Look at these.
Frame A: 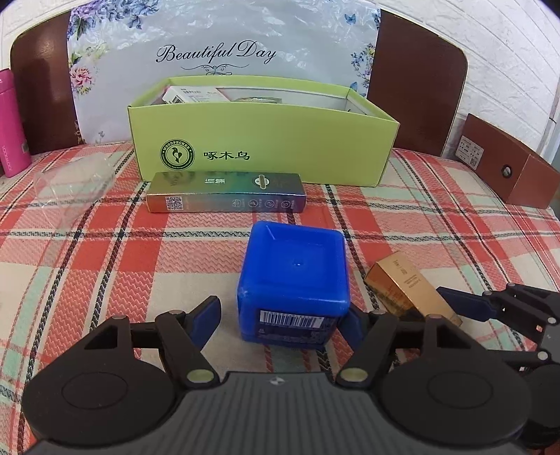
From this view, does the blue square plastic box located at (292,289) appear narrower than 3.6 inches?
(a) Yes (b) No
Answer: a
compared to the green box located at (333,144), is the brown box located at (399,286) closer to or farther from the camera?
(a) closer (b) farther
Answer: a
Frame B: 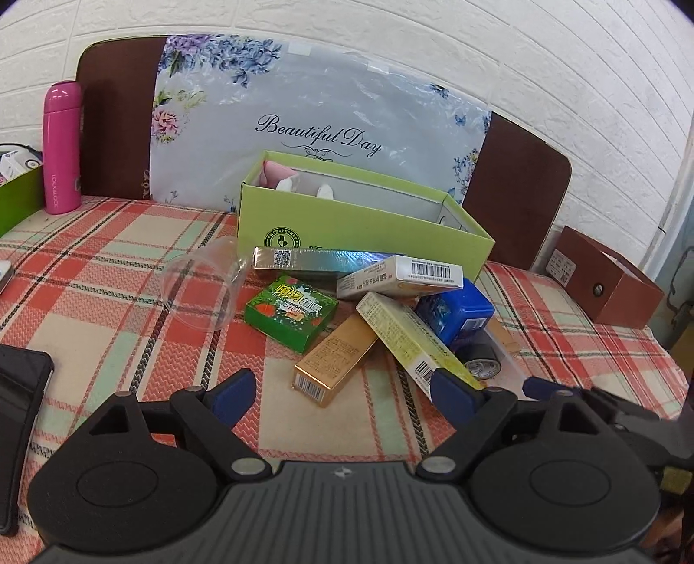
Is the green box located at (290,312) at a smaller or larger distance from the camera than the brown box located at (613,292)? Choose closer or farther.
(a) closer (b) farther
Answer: a
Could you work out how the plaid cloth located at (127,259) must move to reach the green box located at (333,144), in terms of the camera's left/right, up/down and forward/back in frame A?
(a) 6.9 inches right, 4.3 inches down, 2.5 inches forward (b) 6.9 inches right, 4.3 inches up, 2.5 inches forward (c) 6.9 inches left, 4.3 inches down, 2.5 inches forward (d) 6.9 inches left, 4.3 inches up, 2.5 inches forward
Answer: b
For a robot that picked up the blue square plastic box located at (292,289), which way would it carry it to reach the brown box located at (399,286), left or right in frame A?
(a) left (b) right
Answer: b
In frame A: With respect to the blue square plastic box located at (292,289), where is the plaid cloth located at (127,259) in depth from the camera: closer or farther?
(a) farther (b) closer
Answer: a
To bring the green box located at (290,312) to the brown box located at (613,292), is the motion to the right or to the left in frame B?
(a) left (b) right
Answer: b
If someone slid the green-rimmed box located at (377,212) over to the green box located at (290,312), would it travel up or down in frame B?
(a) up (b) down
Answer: b
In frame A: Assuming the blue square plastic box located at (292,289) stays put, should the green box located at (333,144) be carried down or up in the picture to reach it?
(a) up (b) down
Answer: b
